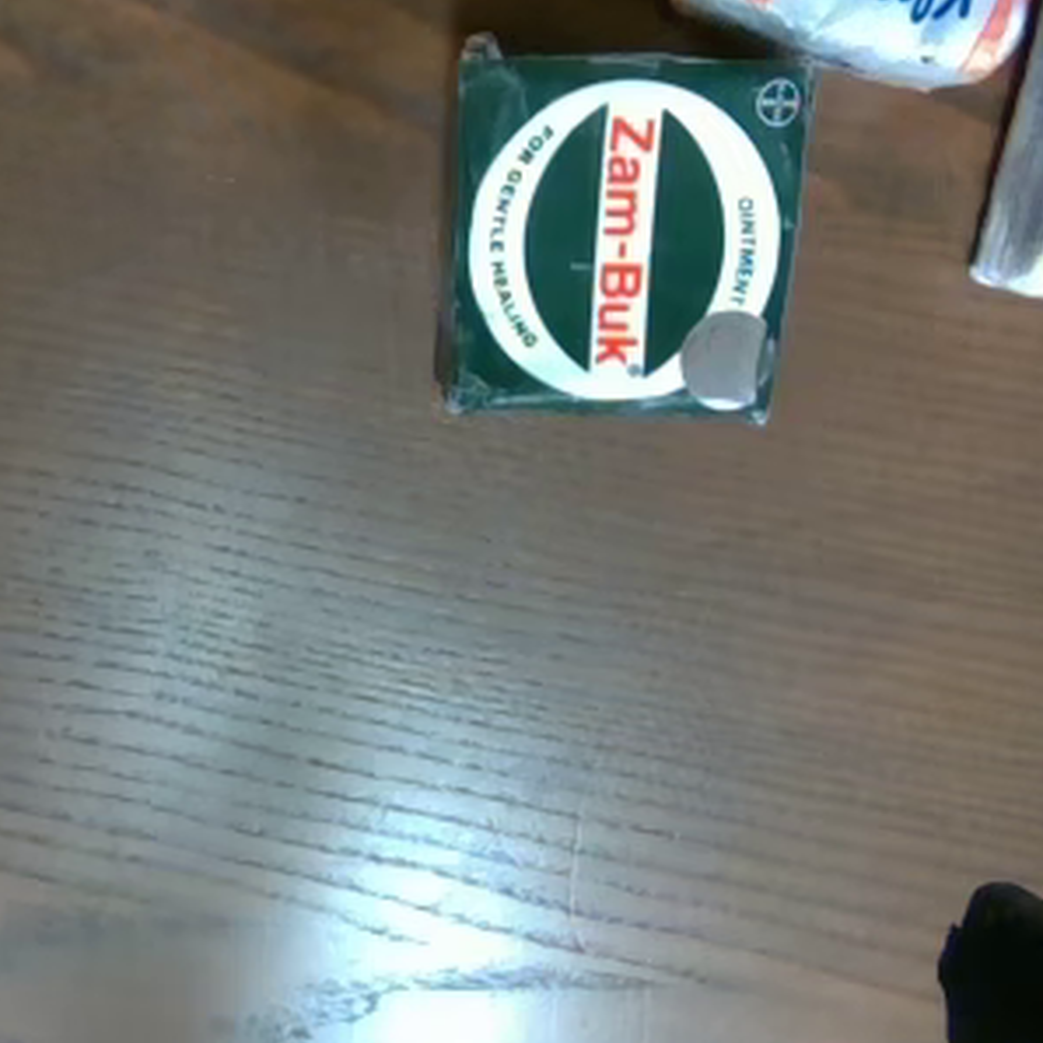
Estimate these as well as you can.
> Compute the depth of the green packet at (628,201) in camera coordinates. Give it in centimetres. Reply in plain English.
The green packet at (628,201) sits 19.9 centimetres from the camera.
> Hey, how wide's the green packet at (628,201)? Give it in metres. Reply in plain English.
Edge to edge, the green packet at (628,201) spans 0.059 metres.
